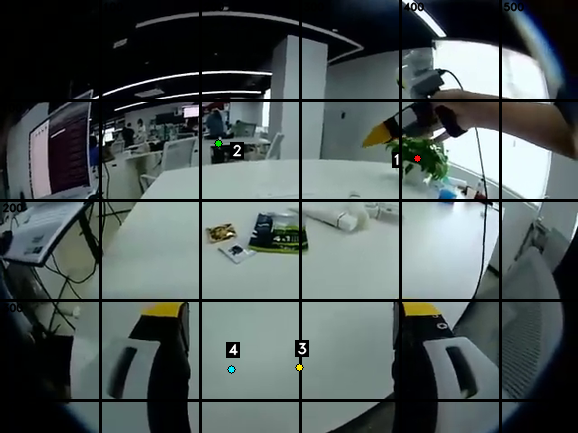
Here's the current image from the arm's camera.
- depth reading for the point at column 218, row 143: 216.2 centimeters
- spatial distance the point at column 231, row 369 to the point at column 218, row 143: 244.6 centimeters
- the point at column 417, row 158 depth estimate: 83.4 centimeters
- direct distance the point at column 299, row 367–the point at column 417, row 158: 105.8 centimeters
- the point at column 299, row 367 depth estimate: 16.6 centimeters
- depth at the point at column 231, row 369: 15.4 centimeters
